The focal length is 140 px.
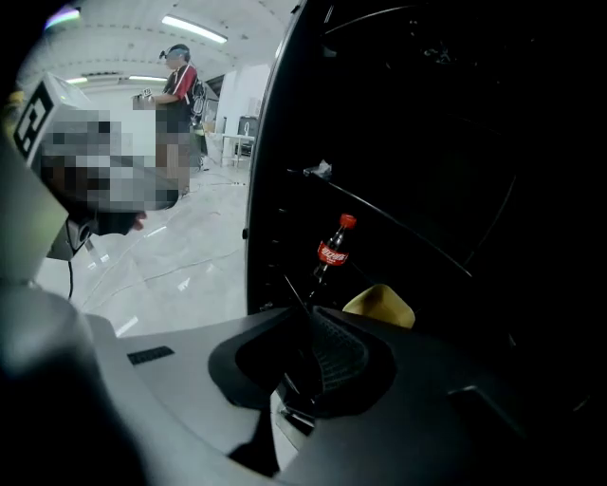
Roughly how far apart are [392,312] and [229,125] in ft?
15.602

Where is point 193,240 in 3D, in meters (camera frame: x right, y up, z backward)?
(-0.846, -0.005, -0.940)

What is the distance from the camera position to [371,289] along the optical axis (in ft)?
0.899

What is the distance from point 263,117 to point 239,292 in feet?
2.549

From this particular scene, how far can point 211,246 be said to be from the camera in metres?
0.949

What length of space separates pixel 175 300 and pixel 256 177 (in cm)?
79.6

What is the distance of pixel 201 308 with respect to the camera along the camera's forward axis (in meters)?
0.577

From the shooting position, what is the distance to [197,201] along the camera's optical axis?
4.750ft

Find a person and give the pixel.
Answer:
(176, 77)

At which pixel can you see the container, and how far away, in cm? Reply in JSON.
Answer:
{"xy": [380, 307], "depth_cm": 27.9}

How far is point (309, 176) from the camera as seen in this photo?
217 mm

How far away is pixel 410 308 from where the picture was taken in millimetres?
253

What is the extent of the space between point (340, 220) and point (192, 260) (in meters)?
0.978

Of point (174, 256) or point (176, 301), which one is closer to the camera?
point (176, 301)

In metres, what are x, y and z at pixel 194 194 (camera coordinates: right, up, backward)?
(-1.437, 0.604, -1.586)

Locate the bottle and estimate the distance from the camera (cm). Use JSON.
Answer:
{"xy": [333, 249], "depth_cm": 25.6}

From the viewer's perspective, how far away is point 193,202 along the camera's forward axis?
141.0 centimetres

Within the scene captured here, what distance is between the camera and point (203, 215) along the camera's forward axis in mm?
1241
